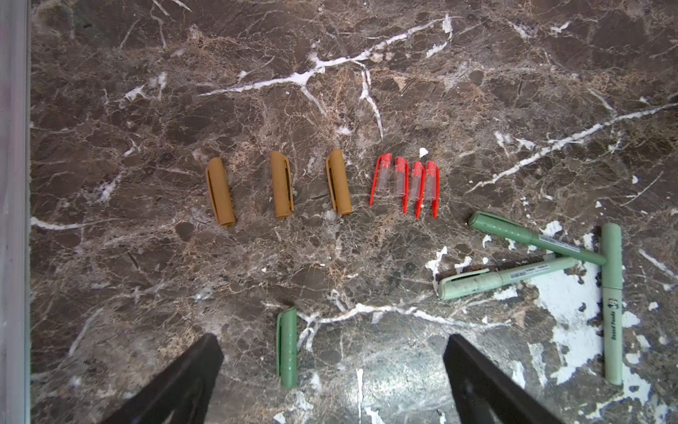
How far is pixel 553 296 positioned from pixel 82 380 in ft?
1.41

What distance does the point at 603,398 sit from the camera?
0.22 metres

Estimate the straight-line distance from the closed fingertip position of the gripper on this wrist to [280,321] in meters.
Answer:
0.13

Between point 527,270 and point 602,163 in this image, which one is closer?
point 527,270

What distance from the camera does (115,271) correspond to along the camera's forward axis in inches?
8.26

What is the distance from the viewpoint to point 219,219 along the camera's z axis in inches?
8.32

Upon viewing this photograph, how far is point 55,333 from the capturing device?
0.20 metres

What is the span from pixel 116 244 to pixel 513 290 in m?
0.37

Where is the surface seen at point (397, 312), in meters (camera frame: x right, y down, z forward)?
(0.063, 0.087, 0.220)

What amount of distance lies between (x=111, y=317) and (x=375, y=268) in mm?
235

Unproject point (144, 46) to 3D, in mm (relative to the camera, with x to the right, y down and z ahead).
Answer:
(-185, -156, 238)

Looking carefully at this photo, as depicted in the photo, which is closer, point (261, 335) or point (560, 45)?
point (261, 335)

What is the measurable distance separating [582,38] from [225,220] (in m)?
0.43

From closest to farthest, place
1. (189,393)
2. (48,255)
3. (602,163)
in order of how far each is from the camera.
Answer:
(189,393)
(48,255)
(602,163)

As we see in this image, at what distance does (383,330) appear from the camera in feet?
0.71

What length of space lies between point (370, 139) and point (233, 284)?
184mm

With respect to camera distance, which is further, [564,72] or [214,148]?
[564,72]

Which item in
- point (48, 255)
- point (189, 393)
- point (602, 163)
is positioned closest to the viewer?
point (189, 393)

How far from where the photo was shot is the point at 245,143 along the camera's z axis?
23.2cm

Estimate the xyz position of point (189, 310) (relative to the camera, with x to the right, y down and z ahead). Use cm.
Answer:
(-12.4, 8.1, 20.9)

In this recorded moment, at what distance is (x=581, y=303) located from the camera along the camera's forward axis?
232 mm

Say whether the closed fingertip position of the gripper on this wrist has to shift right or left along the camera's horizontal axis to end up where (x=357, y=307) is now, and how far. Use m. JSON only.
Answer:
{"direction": "right", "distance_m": 0.026}

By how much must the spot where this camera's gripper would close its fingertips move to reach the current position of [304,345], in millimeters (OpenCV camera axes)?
(-21, 61, 118)

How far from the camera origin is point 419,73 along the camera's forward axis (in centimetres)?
25.3

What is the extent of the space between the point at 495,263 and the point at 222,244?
0.859ft

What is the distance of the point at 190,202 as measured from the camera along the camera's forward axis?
8.71 inches

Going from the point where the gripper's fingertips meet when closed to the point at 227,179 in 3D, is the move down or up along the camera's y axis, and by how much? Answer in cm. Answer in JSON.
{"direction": "up", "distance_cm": 7.9}
